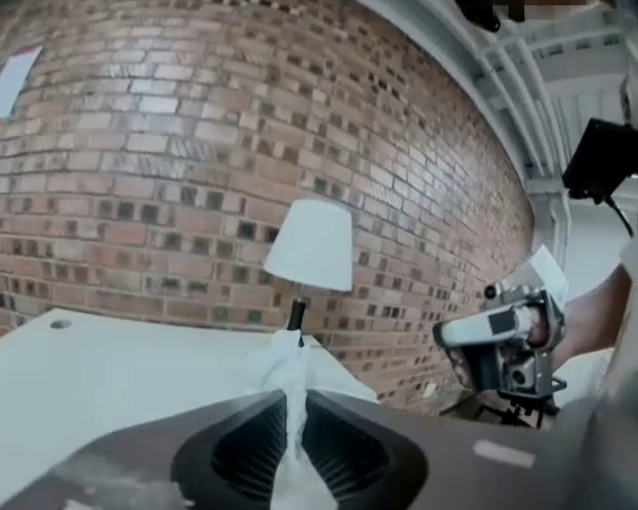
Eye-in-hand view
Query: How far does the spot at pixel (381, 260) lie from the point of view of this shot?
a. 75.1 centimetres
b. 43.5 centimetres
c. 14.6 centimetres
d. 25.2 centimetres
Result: a
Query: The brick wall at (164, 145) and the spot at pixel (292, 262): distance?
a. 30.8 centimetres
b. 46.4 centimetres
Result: b
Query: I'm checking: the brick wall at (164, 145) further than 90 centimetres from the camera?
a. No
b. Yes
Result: a
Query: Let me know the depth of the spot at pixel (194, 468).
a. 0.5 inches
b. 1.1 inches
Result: b
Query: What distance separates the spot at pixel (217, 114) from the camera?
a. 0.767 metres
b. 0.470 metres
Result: b
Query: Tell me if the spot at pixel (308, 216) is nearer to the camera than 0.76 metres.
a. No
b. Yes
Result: b
